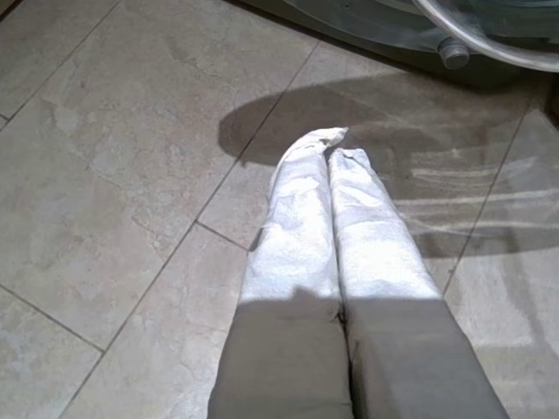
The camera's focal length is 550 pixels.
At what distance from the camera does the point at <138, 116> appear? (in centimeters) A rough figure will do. approx. 82 cm
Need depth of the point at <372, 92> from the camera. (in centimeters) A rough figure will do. approx. 84 cm
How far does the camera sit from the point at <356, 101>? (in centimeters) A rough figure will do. approx. 83 cm
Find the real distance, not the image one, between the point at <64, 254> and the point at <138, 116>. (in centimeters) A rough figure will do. approx. 23 cm
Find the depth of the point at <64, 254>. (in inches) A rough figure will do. approx. 29 in
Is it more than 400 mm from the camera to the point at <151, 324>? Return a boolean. true
